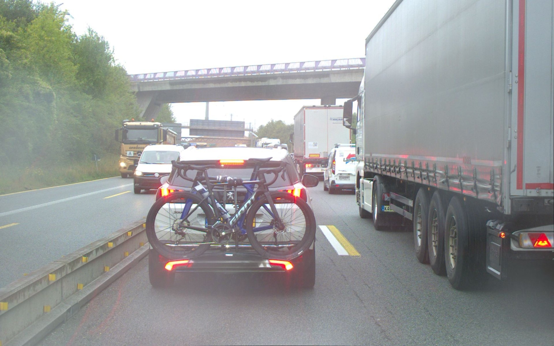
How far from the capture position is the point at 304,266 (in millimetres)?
9663

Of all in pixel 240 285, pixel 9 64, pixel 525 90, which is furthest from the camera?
pixel 9 64

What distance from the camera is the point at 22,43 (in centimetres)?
5364

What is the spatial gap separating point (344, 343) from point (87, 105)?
63.4 m

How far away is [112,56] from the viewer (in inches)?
3142

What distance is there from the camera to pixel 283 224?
954cm

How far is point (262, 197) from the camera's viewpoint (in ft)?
31.0

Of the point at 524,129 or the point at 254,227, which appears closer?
the point at 524,129

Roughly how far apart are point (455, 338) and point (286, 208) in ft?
8.51

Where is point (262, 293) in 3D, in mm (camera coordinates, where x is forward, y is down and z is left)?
(9473, 1177, 122)

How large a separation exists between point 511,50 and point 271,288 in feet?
10.6

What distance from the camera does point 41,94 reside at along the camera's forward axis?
52788 millimetres

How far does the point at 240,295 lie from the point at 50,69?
58.3m

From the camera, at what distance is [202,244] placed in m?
9.90

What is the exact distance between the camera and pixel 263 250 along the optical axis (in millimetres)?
9523

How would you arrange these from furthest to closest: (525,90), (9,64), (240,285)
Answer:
(9,64), (240,285), (525,90)

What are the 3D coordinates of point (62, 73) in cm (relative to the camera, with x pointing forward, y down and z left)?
(6243, -602, 1342)

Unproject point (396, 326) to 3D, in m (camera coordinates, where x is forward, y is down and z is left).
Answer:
(8.76, 1.39, -1.07)

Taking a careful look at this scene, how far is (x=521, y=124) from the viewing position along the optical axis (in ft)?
25.8

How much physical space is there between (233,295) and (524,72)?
347 centimetres

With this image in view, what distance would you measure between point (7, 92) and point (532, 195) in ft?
146

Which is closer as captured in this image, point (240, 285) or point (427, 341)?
point (427, 341)
